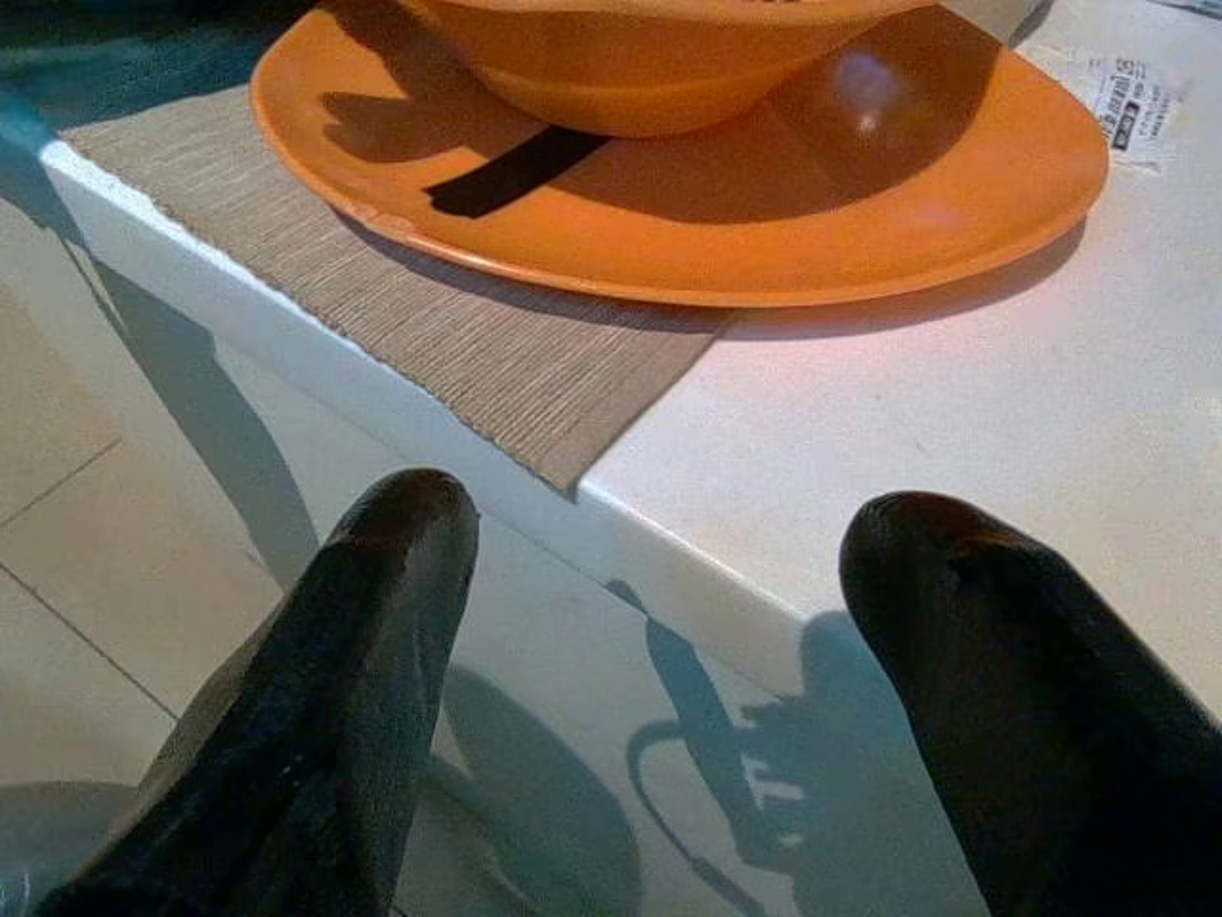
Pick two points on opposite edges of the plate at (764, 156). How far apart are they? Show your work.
Physical size ≈ 20.9 cm
Opposite edges: (276, 149), (1107, 161)
Apparent size = √((1107 − 276)² + (161 − 149)²) = 831 px
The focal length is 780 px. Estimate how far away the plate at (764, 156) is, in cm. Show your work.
Distance = focal length × physical size ÷ apparent size = 780 × 20.9 ÷ 831 = 19.6 cm
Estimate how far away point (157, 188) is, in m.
0.205
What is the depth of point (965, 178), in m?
0.207
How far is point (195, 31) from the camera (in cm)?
24.7
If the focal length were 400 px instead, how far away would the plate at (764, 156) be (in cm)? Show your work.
Distance = focal length × physical size ÷ apparent size = 400 × 20.9 ÷ 831 = 10.1 cm
